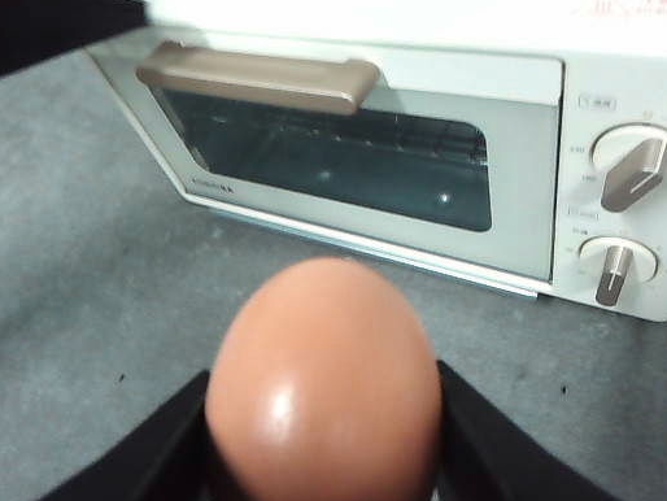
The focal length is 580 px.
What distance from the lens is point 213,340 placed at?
0.430 m

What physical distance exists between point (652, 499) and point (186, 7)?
355mm

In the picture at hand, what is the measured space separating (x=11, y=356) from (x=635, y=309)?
1.480 ft

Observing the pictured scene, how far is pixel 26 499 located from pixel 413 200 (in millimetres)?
337

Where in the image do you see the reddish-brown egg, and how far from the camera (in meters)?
[325, 427], 0.083 meters

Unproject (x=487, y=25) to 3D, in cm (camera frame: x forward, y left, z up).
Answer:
(24.0, -6.3, 9.2)

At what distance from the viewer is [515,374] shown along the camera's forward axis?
14.17 inches

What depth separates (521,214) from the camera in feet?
1.026

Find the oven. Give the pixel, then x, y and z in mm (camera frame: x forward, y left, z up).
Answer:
(518, 90), at (246, -77, 67)

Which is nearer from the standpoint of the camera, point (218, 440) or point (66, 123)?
point (218, 440)

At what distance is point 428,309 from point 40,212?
397mm

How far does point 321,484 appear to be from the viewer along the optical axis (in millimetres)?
82

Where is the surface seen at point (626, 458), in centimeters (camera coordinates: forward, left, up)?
(31.9, -15.6, -11.1)

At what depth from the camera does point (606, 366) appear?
1.145ft

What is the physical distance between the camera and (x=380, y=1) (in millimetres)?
271

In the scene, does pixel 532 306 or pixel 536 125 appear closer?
pixel 536 125

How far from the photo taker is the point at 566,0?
23.6cm

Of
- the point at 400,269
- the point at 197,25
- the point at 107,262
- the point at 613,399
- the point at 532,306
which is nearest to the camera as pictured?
the point at 197,25

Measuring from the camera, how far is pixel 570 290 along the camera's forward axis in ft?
1.122
